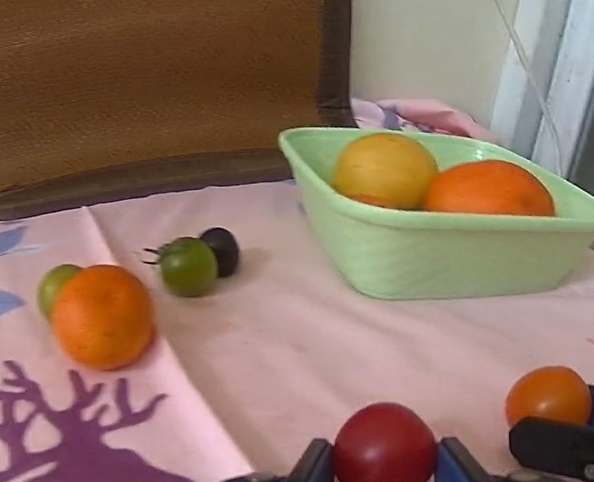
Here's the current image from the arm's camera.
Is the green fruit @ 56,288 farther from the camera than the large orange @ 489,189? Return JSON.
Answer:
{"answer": false}
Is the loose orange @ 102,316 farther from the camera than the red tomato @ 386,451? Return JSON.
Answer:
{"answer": true}
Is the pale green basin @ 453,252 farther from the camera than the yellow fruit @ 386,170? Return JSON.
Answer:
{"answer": false}
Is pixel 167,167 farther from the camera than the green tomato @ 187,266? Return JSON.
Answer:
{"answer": true}
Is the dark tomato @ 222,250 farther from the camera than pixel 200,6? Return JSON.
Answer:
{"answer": false}
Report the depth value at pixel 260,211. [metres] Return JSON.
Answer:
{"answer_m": 0.377}
